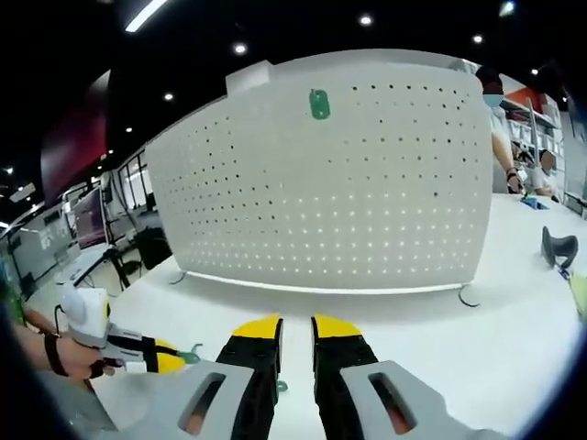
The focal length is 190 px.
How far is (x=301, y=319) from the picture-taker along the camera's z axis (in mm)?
293

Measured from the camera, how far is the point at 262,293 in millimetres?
371

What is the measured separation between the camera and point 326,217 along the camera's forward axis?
0.291 m

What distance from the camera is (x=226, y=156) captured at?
11.83 inches

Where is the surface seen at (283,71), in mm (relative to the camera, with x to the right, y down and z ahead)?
(-192, -2302, 2192)

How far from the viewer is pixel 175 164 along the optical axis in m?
0.342

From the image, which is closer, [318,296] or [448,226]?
[448,226]

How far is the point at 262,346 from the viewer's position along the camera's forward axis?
0.070 m

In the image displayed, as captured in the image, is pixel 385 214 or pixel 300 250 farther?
pixel 300 250

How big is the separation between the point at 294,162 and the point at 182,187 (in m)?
0.260

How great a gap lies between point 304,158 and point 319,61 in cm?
286.2

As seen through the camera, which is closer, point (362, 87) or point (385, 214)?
point (362, 87)

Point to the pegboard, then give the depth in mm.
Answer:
(367,202), 262 mm

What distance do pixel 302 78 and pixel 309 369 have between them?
1.301ft

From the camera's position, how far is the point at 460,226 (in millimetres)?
224

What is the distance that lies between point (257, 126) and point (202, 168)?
13.9 cm

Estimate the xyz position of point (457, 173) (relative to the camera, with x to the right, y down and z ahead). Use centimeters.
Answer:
(23.0, -7.7, 19.9)

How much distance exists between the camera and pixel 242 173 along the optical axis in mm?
304
